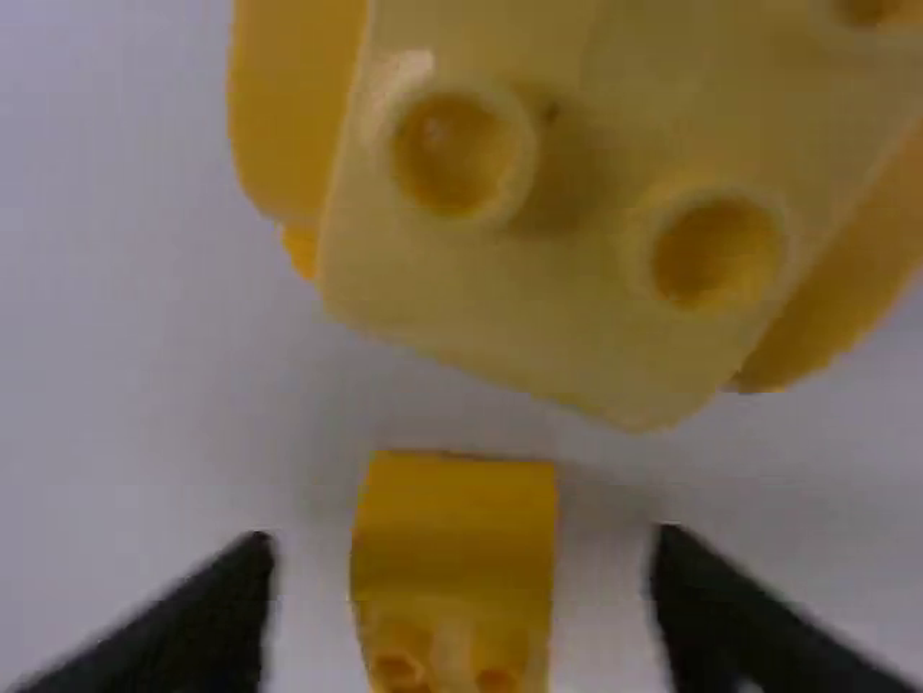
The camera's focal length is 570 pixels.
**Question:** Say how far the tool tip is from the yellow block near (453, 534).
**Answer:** 0.6 inches

